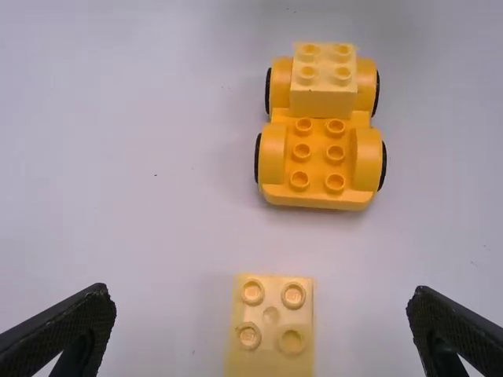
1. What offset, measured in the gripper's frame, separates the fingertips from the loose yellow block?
right: 0.4 centimeters, then down: 2.8 centimeters, then forward: 0.5 centimeters
